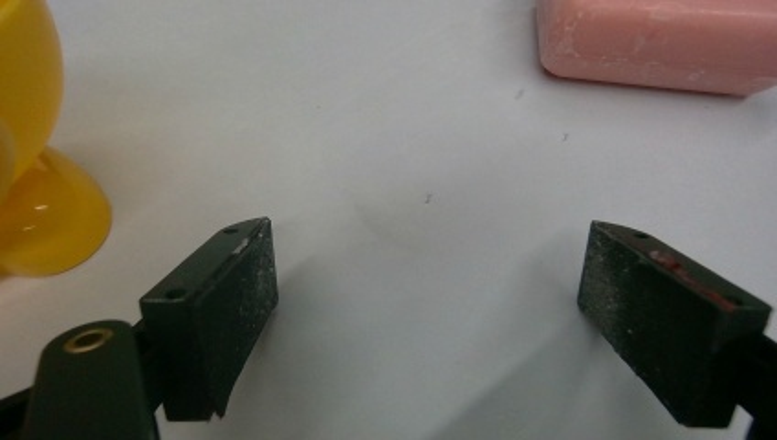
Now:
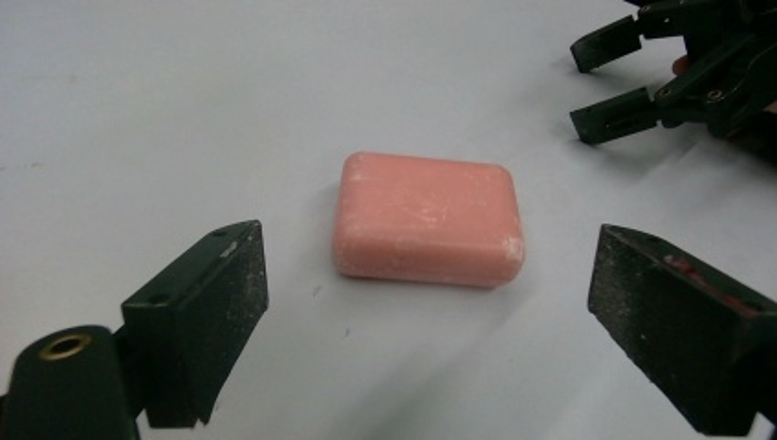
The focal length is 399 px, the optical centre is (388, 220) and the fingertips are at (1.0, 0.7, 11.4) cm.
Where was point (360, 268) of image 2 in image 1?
[584, 58]
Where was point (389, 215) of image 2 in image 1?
out of view
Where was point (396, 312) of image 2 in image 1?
[621, 118]
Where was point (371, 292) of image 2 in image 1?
[584, 98]
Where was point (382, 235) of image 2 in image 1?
[632, 1]
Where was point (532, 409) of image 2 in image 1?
out of view
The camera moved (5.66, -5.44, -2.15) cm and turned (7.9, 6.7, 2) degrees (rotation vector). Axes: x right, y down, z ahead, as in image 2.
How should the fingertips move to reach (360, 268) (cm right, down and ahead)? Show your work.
In image 1: (584, 58)
Lens distortion: small
Corrected for the turn = (584, 58) rotated by (-7.9, -6.7, -2) degrees = (518, 120)
Parallax in x = 518 - 360 = 158 px
Pixels from centre = 518 - 388 = 130 px
Depth = (focal length * move right - pixels from centre * move ahead) / parallax = (399 * 5.66 - 130 * (-2.15)) / 158 = (2258.34 - (-279.5)) / 158 = 2537.84 / 158 = 16.1 cm
Right of the camera = (x - centre x) * depth / focal length = (360 - 388) * 16.1 / 399 = -1.1 cm
Down from the camera = (y - centre y) * depth / focal length = (268 - 220) * 16.1 / 399 = 1.9 cm
From the fingertips = (right, down, depth) - fingertips = (-1.1, 1.9, 16.1) - (1.0, 0.7, 11.4) = (-2.1, 1.2, 4.7) cm
If I closed now, would that point be between the fingertips? no
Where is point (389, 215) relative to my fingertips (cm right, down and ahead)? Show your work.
In image 1: out of view, so can't triangulate
Estimated depth ~ 15.5 cm
Right of the camera = (x - centre x) * depth / focal length = (389 - 388) * 15.5 / 399 = 0.0 cm
Down from the camera = (y - centre y) * depth / focal length = (215 - 220) * 15.5 / 399 = -0.2 cm
From the fingertips = (right, down, depth) - fingertips = (0.0, -0.2, 15.5) - (1.0, 0.7, 11.4) = (-1.0, -0.9, 4.1) cm
If I closed now, would that point be between the fingertips? no
